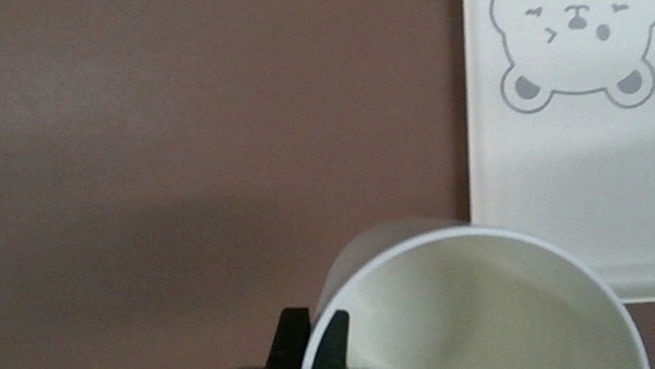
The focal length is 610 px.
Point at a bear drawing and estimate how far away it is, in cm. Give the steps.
Location: (574, 22)
Edges: (503, 38), (650, 30)
Apparent size = sqrt((650 - 503)^2 + (38 - 30)^2) = 147 px
Real size ≈ 8.9 cm
Distance from the camera = focal length * real size / apparent size = 610 * 8.9 / 147 = 36.9 cm
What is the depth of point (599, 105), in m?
0.360
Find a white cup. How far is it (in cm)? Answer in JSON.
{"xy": [486, 313], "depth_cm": 20.5}
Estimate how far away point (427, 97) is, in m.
0.362
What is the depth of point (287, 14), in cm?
35.8
